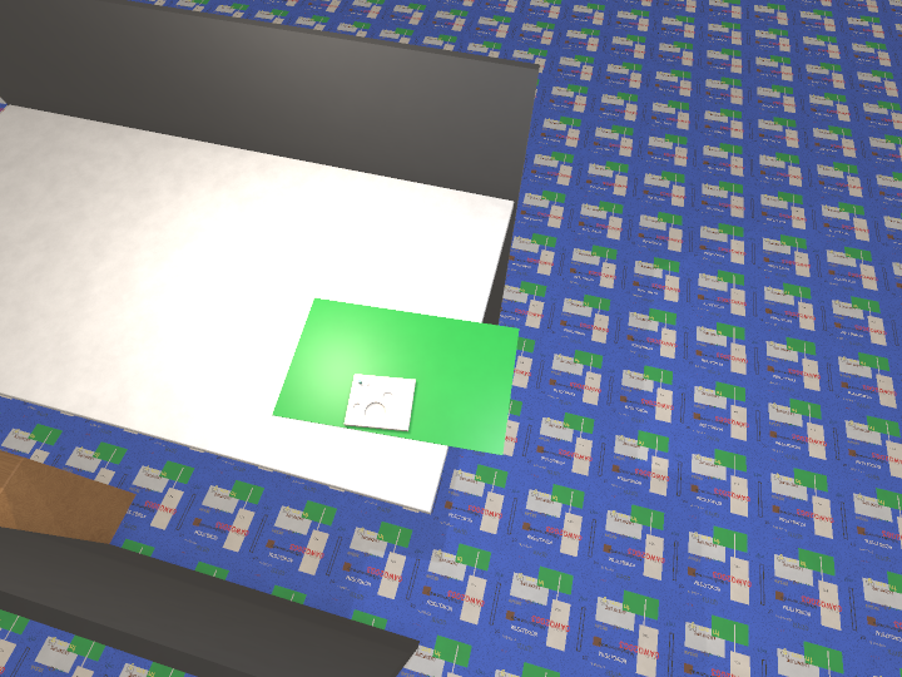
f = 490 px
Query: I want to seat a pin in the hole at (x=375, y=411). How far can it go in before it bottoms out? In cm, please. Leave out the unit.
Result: 0.7
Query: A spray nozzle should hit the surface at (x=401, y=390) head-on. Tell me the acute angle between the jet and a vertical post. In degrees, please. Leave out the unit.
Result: 0
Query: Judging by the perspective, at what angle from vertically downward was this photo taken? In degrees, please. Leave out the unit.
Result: 28
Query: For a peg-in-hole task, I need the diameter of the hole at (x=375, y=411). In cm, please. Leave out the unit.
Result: 5.0
